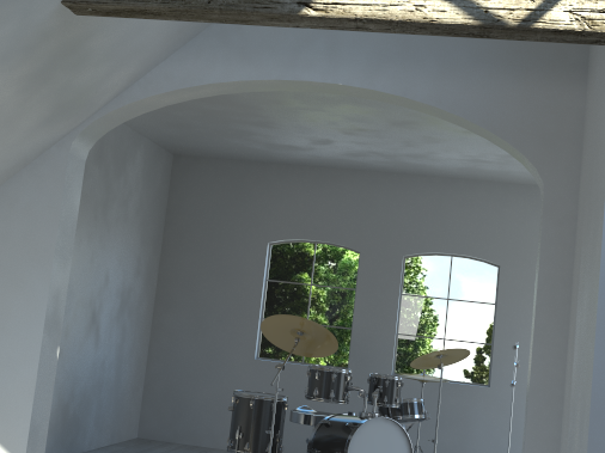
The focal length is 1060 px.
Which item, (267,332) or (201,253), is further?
(201,253)

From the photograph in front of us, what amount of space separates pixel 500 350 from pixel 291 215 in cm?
247

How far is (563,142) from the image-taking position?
542 centimetres

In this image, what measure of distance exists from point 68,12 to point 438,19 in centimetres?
166

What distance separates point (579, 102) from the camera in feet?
17.8

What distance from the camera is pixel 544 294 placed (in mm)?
5350

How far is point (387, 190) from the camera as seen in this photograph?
10.7 metres

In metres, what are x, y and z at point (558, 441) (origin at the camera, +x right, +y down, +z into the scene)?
(1.25, 1.05, 5.26)

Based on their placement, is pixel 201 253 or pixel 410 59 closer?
pixel 410 59

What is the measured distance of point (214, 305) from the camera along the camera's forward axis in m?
10.9

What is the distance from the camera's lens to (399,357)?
10.6 metres

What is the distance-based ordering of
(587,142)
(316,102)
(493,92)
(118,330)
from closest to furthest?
(587,142) < (493,92) < (316,102) < (118,330)

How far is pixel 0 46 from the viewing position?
460 centimetres

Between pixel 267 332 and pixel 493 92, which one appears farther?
pixel 267 332

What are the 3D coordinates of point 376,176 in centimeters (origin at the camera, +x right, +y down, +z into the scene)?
(75, -51, 1078)

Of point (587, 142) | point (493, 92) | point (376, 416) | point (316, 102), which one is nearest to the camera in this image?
point (587, 142)

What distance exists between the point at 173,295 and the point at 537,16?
287 inches

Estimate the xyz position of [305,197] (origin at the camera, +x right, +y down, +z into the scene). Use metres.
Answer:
(0.03, -0.30, 10.88)

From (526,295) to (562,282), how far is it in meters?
5.17

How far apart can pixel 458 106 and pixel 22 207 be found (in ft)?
8.03

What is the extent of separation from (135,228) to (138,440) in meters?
2.17

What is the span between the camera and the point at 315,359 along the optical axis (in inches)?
425

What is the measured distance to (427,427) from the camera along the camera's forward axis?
10431 millimetres
